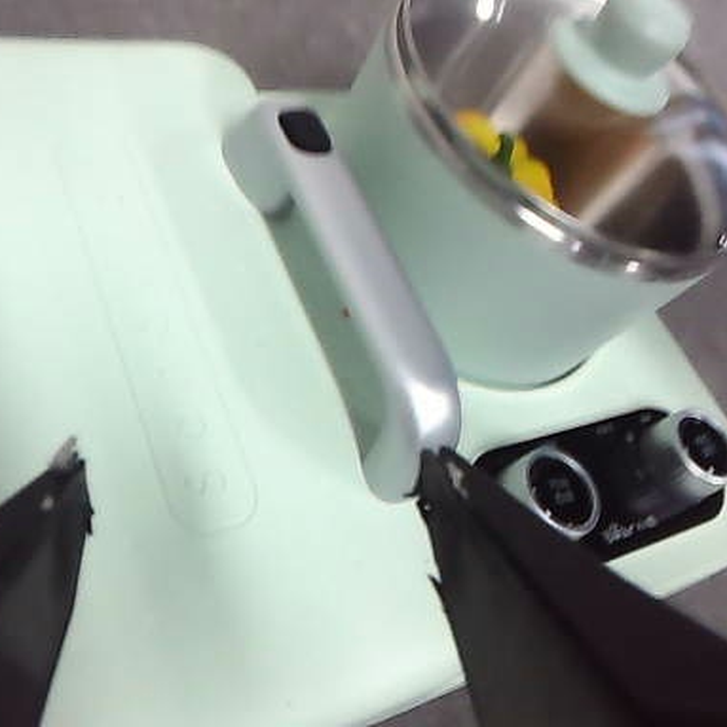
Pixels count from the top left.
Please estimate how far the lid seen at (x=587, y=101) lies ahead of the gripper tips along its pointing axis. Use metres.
The lid seen at (x=587, y=101) is 0.216 metres ahead.
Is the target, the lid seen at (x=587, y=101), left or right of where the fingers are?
Pretty sure it's right.
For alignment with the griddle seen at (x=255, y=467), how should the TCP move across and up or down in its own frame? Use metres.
It's 0.002 metres to the left and 0.072 metres down in the gripper's frame.
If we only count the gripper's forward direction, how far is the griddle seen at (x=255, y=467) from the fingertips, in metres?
Still 0.113 metres.
